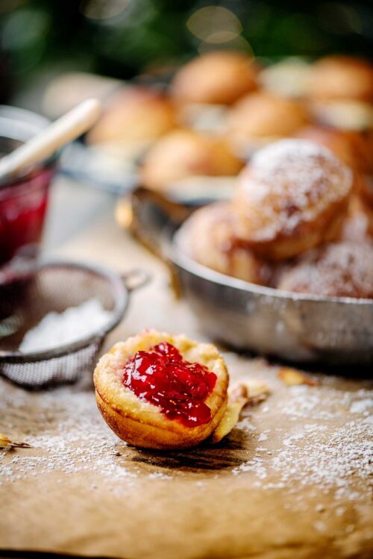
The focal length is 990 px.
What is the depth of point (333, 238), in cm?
41.0
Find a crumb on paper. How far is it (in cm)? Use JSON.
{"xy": [295, 377], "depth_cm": 39.1}
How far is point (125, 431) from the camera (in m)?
0.339
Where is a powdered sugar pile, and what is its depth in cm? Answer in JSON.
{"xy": [66, 326], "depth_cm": 40.7}
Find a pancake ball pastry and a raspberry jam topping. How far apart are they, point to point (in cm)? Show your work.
Pancake ball pastry: at (162, 389), depth ≈ 33.5 cm
Raspberry jam topping: at (171, 383), depth ≈ 33.6 cm
Gap across the image ≈ 0.4 cm
Depth gap = 33.6 - 33.5 = 0.1 cm
Straight-line distance = sqrt(gap across the image^2 + depth gap^2) = sqrt(0.4^2 + 0.1^2) = 0.4 cm
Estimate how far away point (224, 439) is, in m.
0.353
